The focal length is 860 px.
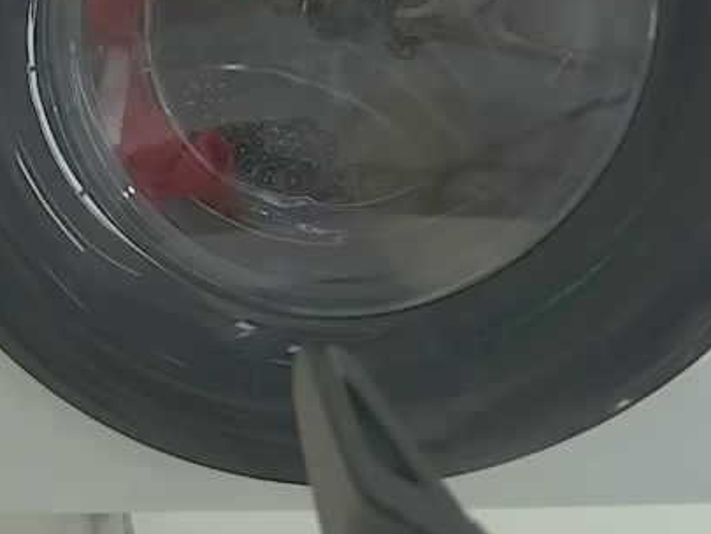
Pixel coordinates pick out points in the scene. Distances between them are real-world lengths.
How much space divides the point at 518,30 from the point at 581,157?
0.074 m

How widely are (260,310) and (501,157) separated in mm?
159

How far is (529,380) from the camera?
489mm

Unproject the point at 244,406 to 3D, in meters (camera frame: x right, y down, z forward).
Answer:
(-0.062, 0.080, 0.486)

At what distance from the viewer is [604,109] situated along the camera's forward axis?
1.591ft

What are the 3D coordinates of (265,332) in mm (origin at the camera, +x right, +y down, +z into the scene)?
(-53, 40, 515)

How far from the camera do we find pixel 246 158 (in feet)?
1.677

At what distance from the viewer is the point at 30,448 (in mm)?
521

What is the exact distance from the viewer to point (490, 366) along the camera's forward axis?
492 mm

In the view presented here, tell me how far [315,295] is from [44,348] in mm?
164

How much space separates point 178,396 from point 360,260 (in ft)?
0.441

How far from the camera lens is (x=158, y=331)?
48.9 centimetres

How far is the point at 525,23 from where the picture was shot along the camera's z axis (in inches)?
18.91

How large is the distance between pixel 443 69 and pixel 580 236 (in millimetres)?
114

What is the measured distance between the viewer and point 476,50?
0.488 metres

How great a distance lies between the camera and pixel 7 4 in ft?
1.402

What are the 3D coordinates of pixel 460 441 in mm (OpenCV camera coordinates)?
(55, 96, 493)

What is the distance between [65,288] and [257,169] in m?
0.135
